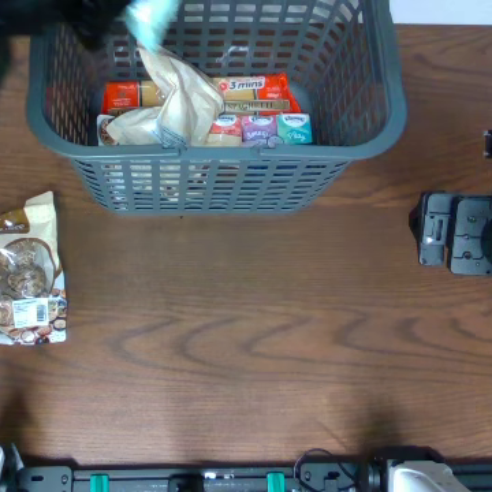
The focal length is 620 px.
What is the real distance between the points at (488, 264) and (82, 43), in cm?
40.3
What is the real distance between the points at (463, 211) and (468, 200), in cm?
1.0
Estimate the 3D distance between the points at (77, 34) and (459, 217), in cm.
37.2
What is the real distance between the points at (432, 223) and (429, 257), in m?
0.03
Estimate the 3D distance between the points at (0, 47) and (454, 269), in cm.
41.2
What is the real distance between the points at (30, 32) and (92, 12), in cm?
5.5
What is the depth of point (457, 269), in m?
0.53
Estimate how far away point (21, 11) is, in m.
0.51
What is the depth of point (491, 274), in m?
0.53
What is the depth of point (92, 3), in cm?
52.1
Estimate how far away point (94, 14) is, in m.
0.53
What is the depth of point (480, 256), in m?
0.53
